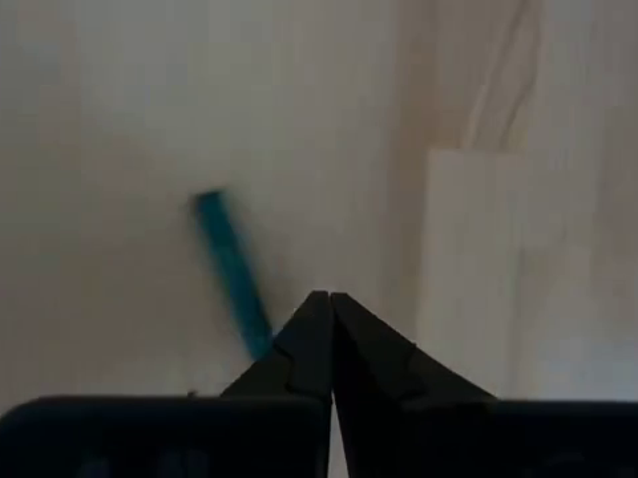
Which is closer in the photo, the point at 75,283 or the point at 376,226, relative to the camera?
the point at 75,283

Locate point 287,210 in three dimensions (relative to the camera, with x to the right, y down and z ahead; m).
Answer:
(-0.009, -0.008, 0.118)

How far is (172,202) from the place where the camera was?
4.04 inches

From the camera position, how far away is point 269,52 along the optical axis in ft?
0.361

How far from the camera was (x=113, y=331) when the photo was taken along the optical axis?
100mm

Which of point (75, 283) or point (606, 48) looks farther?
point (606, 48)

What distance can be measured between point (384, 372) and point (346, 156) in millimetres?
74

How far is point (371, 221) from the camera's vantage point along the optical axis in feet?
0.437

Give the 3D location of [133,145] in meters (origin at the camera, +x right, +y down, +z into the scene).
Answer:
(-0.043, -0.022, 0.097)

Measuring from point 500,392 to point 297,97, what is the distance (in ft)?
0.464

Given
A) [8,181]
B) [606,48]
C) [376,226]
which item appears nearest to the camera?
[8,181]

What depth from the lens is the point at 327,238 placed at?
0.126 metres

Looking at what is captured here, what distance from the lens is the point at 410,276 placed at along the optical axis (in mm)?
144

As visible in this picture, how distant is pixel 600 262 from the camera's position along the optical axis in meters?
0.201

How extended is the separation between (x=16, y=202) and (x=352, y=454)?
8.6 centimetres

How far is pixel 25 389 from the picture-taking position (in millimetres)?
92

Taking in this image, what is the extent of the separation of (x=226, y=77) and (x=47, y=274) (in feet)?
0.203

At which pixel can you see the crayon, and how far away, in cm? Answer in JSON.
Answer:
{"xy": [233, 271], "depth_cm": 11.3}
